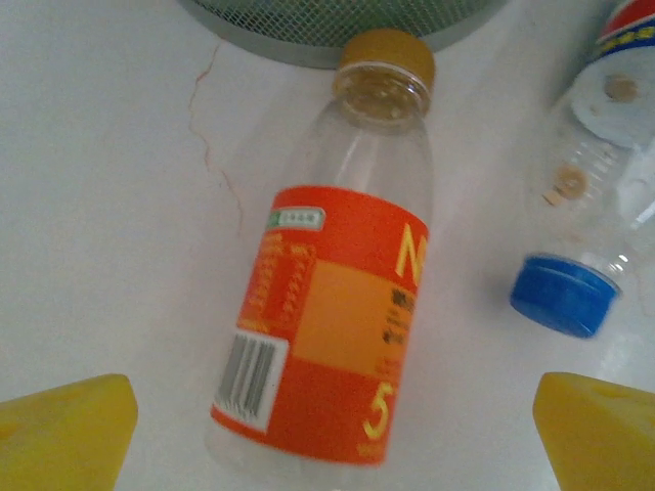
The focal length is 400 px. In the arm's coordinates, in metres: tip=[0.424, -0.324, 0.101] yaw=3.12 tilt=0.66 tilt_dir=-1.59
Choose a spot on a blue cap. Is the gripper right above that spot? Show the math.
Blue cap: pixel (560, 294)
Where the gripper would land: (334, 386)
Error right in the picture: about 0.073 m
Error up in the picture: about 0.026 m
Picture right, in the arm's axes = (cos(yaw), sin(yaw)) = (cos(3.12), sin(3.12)) = (-1.000, 0.022)
Picture up, in the arm's axes = (-sin(yaw), cos(yaw)) = (-0.022, -1.000)
Move = error right * picture right + error up * picture up = 0.073 * (-1.000, 0.022) + 0.026 * (-0.022, -1.000) = (-0.074, -0.024) m
Goal = tip + move = (0.424, -0.324) + (-0.074, -0.024) = (0.350, -0.348) m
Length of the move = sqrt((-0.074)^2 + (-0.024)^2) = 0.078 m
Lined up (within 0.02 m)? 0.078 >= 0.02, so no
